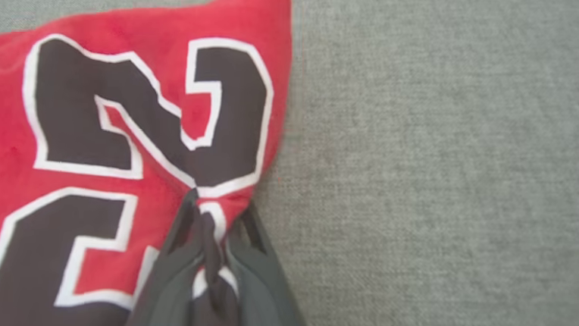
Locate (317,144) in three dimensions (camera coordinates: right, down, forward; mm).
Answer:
(8, -6, 119)

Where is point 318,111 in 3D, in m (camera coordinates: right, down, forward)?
(0.009, -0.017, 0.126)

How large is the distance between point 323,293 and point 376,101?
0.212 feet

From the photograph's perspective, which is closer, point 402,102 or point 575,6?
point 402,102

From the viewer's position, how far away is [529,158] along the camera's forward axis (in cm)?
11.6

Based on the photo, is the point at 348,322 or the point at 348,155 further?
the point at 348,155

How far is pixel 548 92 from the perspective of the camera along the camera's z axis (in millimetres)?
128

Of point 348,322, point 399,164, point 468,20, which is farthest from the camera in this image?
point 468,20

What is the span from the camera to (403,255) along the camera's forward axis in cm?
10.2

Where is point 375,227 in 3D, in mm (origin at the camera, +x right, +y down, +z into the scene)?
(23, 18, 106)

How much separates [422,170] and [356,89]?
3.5 cm

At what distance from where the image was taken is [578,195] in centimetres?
11.0

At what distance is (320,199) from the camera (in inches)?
4.32

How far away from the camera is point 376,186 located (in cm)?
11.2

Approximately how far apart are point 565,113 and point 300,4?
0.320 feet

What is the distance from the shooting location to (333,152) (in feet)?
0.386

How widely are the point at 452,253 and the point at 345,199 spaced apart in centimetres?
3.0

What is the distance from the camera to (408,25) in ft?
0.479

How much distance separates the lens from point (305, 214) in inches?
4.23

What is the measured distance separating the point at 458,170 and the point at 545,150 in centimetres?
2.6

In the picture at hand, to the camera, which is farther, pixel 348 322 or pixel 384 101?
pixel 384 101

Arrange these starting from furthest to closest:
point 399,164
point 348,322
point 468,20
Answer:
point 468,20 > point 399,164 > point 348,322
